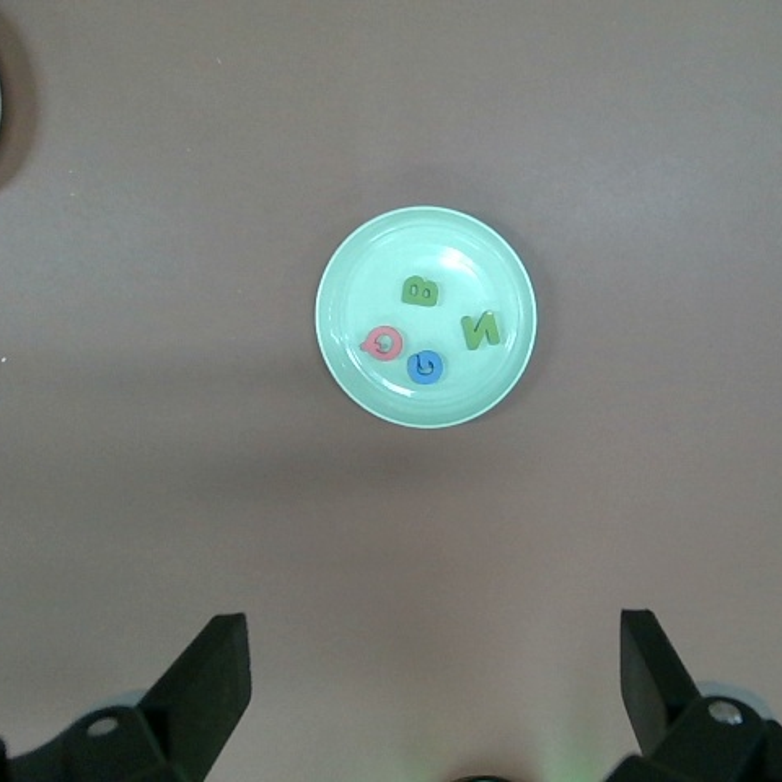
How much farther forward along the tool axis is the mint green plate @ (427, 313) than the fingertips? Answer in a sentence.
=> The remaining forward travel before the fingers are even with the mint green plate is 17.1 inches.
Wrist camera view: which way, up or down, to aim the gripper at the mint green plate? Answer in a sentence.
=> Seen from the hand camera, aiming at the mint green plate calls for a shift up.
Looking at the gripper, is the mint green plate off to its left or its right? Answer in a sentence.
=> Relative to my fingers, the mint green plate is on my left.
